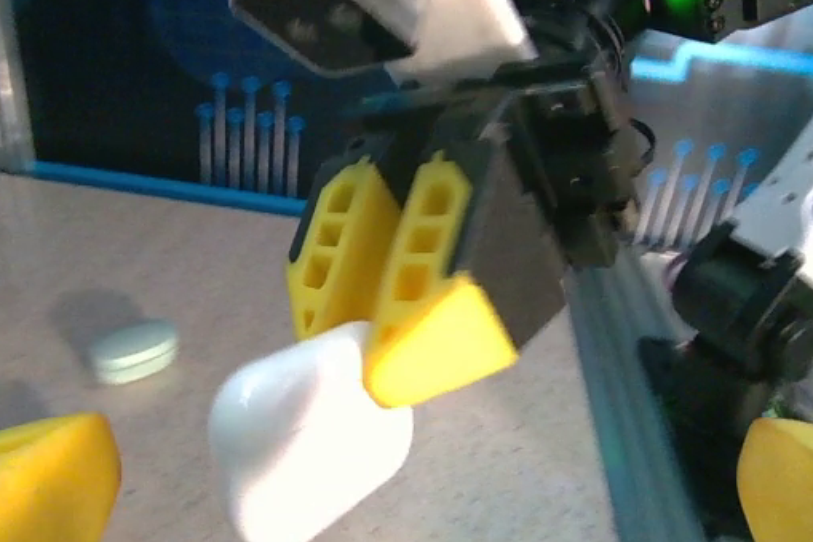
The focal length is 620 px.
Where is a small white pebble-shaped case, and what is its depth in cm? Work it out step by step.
Pixel: (305, 445)
Opposite edges: (222, 482), (376, 404)
Size in the image = sqrt((376 - 222)^2 + (482 - 404)^2) = 173 px
Actual size ≈ 4.0 cm
Distance = focal length * actual size / size in the image = 620 * 4.0 / 173 = 14.3 cm
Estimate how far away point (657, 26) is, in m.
0.262
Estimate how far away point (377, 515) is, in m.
0.364
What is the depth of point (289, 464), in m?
0.134
